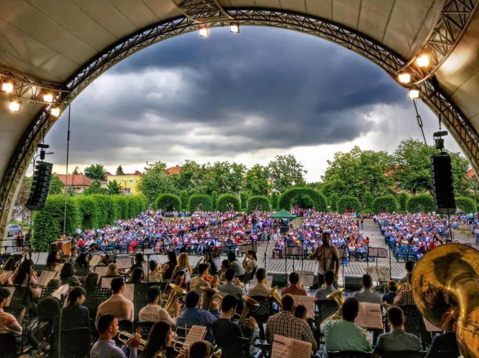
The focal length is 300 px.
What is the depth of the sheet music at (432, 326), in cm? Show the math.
Edge pixels: (423, 318), (442, 330)
Physical size ~ 28.2 cm
Apparent size = sqrt((442 - 423)**2 + (330 - 318)**2) = 22 px
Distance = focal length * physical size / apparent size = 300 * 28.2 / 22 = 384.5 cm
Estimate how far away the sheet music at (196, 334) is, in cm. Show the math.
Edge pixels: (186, 336), (204, 336)
Physical size ~ 18.9 cm
Apparent size = 204 - 186 = 18 px
Distance = focal length * physical size / apparent size = 300 * 18.9 / 18 = 315.0 cm
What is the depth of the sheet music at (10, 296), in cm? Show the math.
Edge pixels: (6, 287), (8, 306)
Physical size ~ 32.2 cm
Apparent size = sqrt((8 - 6)**2 + (306 - 287)**2) = 19 px
Distance = focal length * physical size / apparent size = 300 * 32.2 / 19 = 508.4 cm
